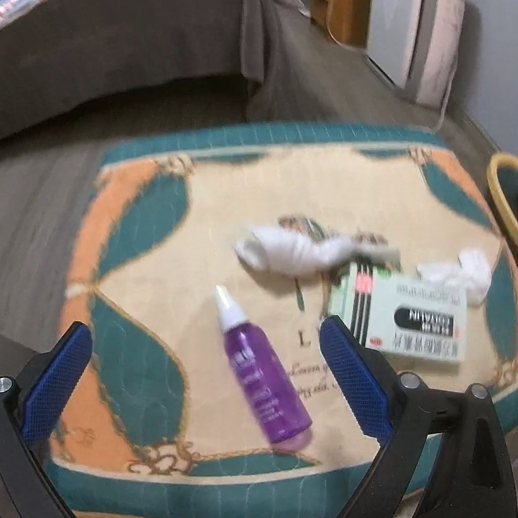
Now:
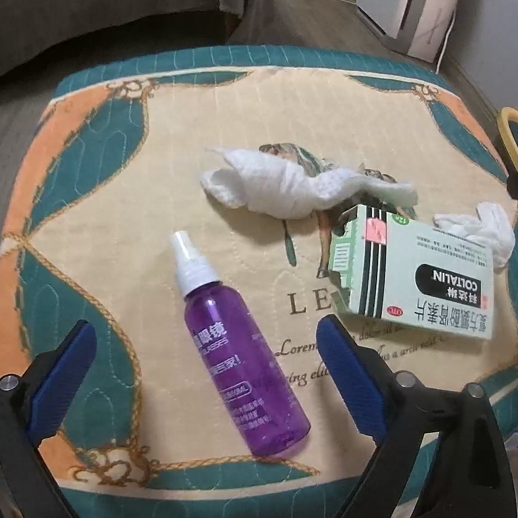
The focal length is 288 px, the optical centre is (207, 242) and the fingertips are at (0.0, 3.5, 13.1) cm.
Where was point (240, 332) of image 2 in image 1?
[263, 357]
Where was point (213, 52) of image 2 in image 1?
[241, 133]
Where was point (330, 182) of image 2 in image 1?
[330, 248]
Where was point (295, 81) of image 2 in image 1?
[307, 158]
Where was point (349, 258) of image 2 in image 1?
[342, 305]
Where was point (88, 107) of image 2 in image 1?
[140, 179]
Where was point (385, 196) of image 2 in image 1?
[373, 256]
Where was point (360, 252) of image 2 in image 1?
[350, 300]
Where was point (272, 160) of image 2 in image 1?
[287, 235]
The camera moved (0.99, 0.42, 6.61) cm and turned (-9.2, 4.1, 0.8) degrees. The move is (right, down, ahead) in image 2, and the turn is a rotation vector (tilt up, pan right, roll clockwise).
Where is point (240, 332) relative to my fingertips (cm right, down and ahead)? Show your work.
Match in image 1: (263, 357)
Lens distortion: too large to triangulate
Depth ≈ 12.4 cm
Right of the camera = (x − centre x) × depth / focal length = (240 − 207) × 12.4 / 288 = 1.4 cm
Down from the camera = (y − centre y) × depth / focal length = (332 − 242) × 12.4 / 288 = 3.9 cm
Offset = (right, down, depth) − fingertips = (1.4, 3.9, 12.4) − (0.0, 3.5, 13.1) = (1.4, 0.4, -0.7) cm
Between the fingers? yes
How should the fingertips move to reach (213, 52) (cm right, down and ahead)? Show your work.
Match in image 1: (241, 133)
Lens distortion: too large to triangulate
Depth ≈ 25.0 cm
Right of the camera ≈ 0.5 cm
Down from the camera ≈ -19.6 cm
Offset = (right, down, depth) − fingertips = (0.5, -19.6, 25.0) − (0.0, 3.5, 13.1) = (0.5, -23.1, 11.9) cm
Between the fingers? no
